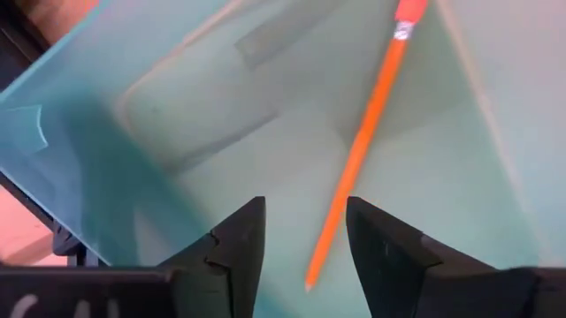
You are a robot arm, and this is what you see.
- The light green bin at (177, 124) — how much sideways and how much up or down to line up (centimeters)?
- Slide 7.4 centimeters to the left and 1.9 centimeters up.
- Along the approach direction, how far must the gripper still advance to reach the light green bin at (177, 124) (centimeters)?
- Estimated 6.8 centimeters.
